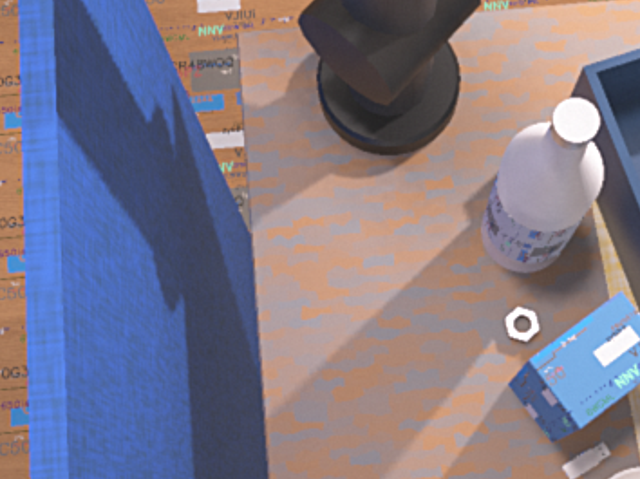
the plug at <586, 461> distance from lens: 100.5 cm
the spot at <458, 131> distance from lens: 108.6 cm
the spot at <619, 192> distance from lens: 98.2 cm
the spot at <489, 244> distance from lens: 103.7 cm
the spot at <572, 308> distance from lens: 104.3 cm
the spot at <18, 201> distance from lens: 202.2 cm
